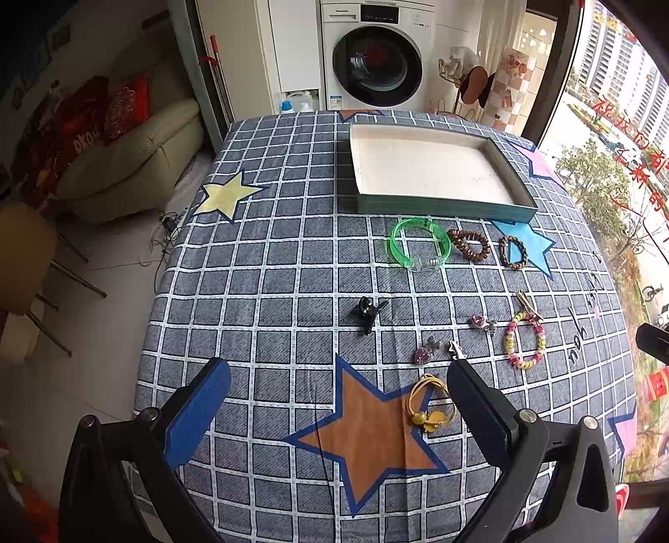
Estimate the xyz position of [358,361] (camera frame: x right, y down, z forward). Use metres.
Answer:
(0.021, 0.075, 0.245)

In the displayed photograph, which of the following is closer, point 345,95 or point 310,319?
point 310,319

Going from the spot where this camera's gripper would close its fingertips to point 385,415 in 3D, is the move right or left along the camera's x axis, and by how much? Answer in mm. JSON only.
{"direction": "right", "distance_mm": 45}

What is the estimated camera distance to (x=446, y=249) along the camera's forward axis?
0.296 m

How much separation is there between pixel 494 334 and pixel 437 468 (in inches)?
6.20

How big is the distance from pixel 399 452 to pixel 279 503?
128 millimetres

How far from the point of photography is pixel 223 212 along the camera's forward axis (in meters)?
0.348

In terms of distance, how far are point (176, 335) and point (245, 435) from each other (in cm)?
14.3

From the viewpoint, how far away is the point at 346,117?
18.50 inches

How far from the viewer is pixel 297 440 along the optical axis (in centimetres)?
20.9

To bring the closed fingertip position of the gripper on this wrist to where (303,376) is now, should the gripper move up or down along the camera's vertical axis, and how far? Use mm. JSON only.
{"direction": "down", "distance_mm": 53}

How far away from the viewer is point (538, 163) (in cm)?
42.1

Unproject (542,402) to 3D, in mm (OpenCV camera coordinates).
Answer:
(238, 135, 206)

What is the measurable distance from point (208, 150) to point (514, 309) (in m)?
1.721

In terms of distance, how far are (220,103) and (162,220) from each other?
66.4 centimetres

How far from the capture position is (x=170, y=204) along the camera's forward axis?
1.143m

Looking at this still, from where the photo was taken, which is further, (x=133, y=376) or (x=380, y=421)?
(x=133, y=376)

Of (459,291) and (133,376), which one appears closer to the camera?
(459,291)

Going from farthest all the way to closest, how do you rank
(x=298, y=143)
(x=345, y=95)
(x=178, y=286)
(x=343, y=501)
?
(x=345, y=95)
(x=298, y=143)
(x=178, y=286)
(x=343, y=501)

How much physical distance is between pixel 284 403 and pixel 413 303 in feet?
0.550

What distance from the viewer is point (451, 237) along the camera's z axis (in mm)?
294

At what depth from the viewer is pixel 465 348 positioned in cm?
24.5

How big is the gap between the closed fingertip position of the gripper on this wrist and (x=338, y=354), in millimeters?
122

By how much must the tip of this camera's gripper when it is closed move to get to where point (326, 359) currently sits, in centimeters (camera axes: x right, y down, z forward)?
(-1.0, 3.8, 11.6)

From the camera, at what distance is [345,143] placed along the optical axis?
16.51 inches

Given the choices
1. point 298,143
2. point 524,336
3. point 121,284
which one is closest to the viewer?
point 524,336

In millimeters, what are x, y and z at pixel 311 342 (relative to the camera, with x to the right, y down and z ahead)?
(-26, 57, 254)
